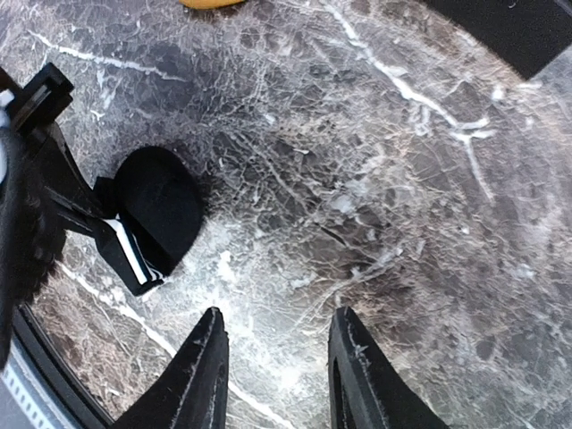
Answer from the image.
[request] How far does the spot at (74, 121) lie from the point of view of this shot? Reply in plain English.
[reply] Maybe 9.7 inches.
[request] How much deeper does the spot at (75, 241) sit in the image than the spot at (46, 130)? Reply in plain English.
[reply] Just about 3.4 inches.
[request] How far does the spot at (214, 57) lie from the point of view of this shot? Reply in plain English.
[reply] Around 9.2 inches.
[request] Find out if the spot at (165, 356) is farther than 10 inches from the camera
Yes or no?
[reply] no
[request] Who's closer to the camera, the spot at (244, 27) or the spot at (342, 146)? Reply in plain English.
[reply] Going with the spot at (342, 146).
